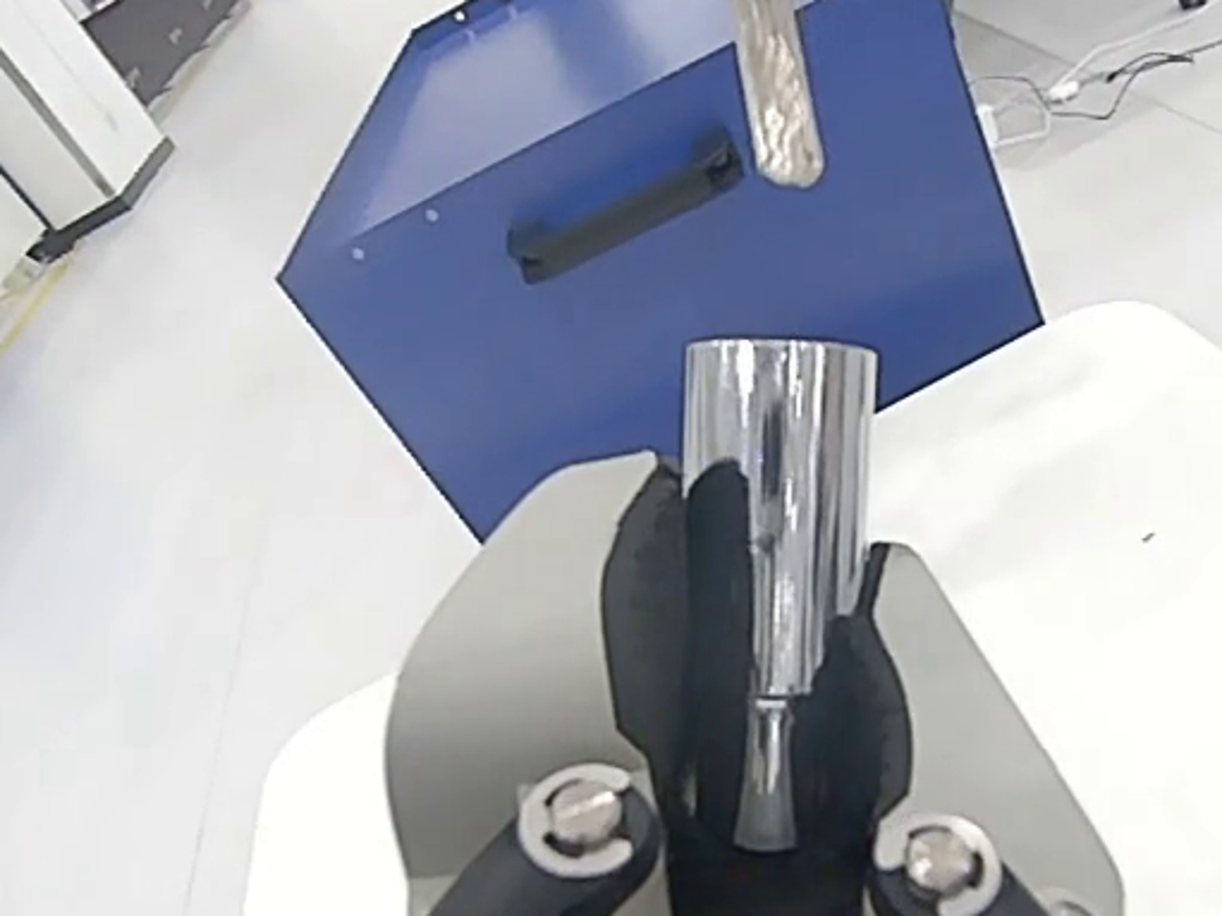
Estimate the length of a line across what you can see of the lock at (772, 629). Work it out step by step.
True span ≈ 4.9 cm
Edges: (766, 847), (782, 338)
Span in pixels = sqrt((782 - 766)^2 + (847 - 338)^2) = 509 px
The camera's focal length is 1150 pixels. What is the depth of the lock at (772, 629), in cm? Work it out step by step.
Depth = focal length * true span / span in pixels = 1150 * 4.9 / 509 = 11.1 cm
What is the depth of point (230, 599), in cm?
223.8
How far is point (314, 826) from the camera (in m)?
0.628
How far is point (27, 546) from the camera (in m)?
2.943
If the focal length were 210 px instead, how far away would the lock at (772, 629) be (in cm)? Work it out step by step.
Depth = focal length * true span / span in pixels = 210 * 4.9 / 509 = 2.0 cm
